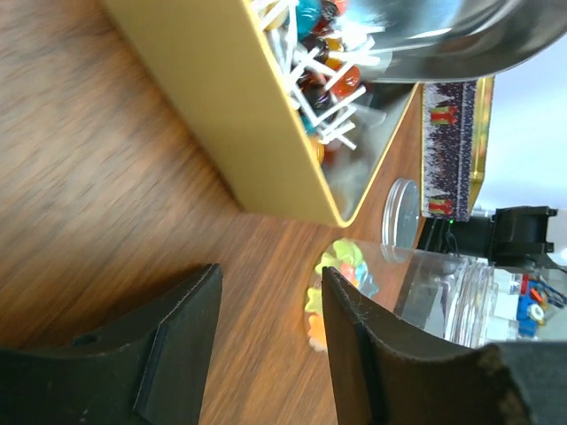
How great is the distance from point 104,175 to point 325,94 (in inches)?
3.74

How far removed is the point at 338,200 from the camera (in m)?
0.15

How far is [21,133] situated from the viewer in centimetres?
8.9

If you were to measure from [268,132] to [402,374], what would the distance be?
8.4 centimetres

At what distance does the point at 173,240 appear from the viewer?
0.436 ft

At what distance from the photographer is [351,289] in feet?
0.37

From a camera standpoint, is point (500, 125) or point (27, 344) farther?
point (500, 125)

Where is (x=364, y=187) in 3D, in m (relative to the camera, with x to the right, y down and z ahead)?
(0.033, -0.012, 0.154)

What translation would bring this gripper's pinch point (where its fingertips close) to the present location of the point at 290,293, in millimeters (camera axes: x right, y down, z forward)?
(9, 22, 59)

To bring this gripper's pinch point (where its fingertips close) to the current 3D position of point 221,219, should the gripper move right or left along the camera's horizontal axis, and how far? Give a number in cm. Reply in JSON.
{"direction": "left", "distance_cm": 2.2}

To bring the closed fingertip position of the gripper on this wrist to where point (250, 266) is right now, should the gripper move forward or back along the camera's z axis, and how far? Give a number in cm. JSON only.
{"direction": "forward", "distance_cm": 2.5}

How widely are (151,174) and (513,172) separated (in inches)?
32.82

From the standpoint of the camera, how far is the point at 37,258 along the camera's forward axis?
96 mm

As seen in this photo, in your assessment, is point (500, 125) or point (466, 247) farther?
point (500, 125)

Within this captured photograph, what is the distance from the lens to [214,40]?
9.4 cm

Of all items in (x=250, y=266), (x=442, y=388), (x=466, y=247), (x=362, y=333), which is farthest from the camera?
(x=466, y=247)

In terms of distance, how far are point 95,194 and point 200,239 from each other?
0.05 meters

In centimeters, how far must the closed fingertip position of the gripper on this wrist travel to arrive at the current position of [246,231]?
2.9

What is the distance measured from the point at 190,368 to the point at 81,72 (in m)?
0.09

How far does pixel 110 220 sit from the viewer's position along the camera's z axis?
11.1 cm

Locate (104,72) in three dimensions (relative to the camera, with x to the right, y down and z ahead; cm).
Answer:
(-5.6, -4.4, 10.4)

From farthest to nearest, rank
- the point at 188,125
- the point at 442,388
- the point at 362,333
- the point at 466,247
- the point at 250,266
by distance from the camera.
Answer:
the point at 466,247
the point at 250,266
the point at 188,125
the point at 362,333
the point at 442,388

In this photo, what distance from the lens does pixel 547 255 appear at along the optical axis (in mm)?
430

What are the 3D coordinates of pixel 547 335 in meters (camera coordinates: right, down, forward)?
(1.848, 0.856, 2.438)

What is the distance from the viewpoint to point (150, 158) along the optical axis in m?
0.12

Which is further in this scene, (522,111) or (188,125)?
(522,111)
